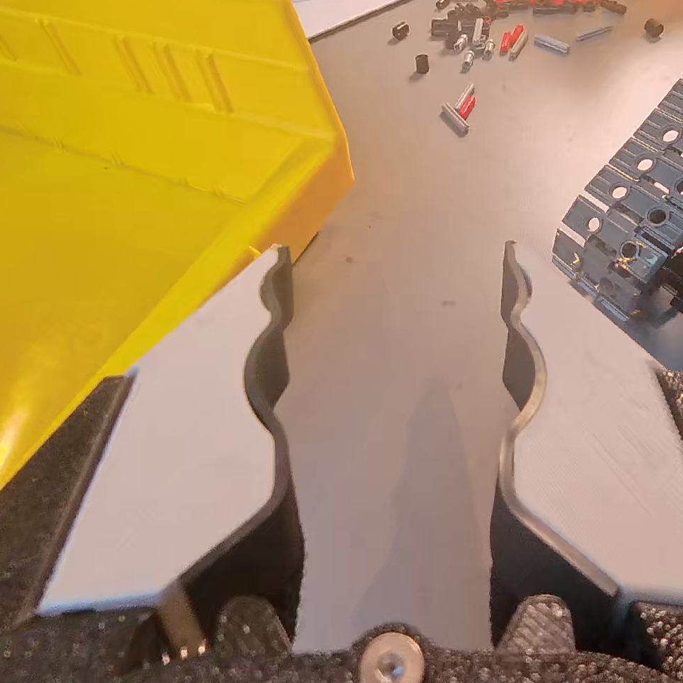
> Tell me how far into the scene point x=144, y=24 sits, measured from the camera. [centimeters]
23.0 cm
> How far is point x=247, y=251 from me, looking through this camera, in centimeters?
19.7 cm
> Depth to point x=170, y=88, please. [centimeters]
25.0 cm
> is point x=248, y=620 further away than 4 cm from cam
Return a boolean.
true
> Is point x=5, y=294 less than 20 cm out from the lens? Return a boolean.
false
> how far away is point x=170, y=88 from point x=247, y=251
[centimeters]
10.4 cm
